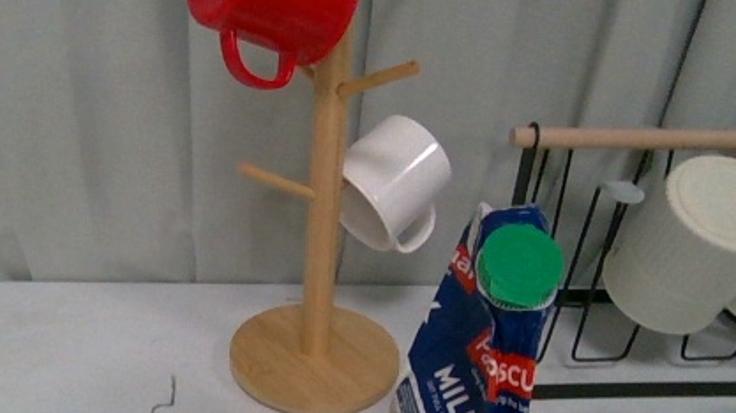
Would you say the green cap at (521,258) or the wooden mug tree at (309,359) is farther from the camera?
The wooden mug tree
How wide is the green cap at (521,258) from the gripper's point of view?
0.030 m
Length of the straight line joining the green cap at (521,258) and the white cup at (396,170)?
0.207 m
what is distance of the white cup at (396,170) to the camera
0.457 m
